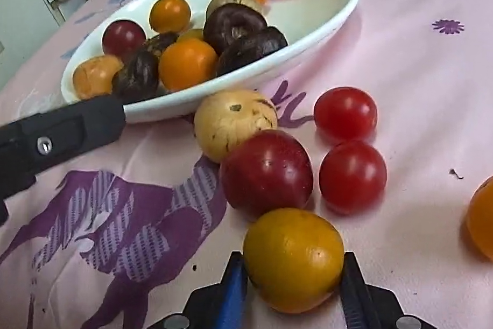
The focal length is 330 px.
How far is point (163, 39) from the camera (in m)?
0.218
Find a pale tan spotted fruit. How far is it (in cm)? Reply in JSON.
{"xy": [234, 123], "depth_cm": 14.6}
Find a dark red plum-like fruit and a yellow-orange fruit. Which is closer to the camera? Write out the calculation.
Dark red plum-like fruit: pixel (267, 171), depth: about 12.5 cm
Yellow-orange fruit: pixel (294, 258), depth: about 10.5 cm
Comparison: 10.5 < 12.5
Answer: yellow-orange fruit
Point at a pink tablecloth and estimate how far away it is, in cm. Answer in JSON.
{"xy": [481, 113], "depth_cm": 16.3}
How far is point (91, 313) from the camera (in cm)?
13.4
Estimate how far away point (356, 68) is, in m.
0.202
